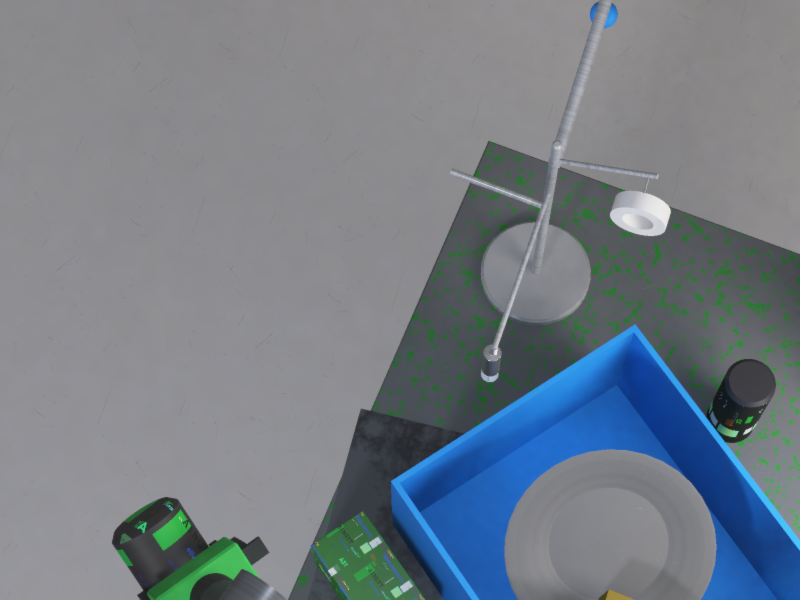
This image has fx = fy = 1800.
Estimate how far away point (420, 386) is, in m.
2.001
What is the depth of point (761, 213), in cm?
285.9
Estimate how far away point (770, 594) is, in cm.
191.0
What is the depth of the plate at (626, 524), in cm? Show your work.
Real size ≈ 19.9 cm
Edges: (508, 524), (712, 524)
Size in pixels = 712 − 508 = 204 px
Depth = focal length × real size / size in pixels = 1800 × 19.9 / 204 = 175.6 cm
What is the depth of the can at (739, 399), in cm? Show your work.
Real size ≈ 5.1 cm
Edges: (718, 389), (762, 411)
Size in pixels = √((762 − 718)² + (411 − 389)²) = 49 px
Depth = focal length × real size / size in pixels = 1800 × 5.1 / 49 = 187.3 cm
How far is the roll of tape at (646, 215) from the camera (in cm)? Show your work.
Real size ≈ 5.5 cm
Edges: (613, 205), (667, 221)
Size in pixels = √((667 − 613)² + (221 − 205)²) = 56 px
Depth = focal length × real size / size in pixels = 1800 × 5.5 / 56 = 176.8 cm
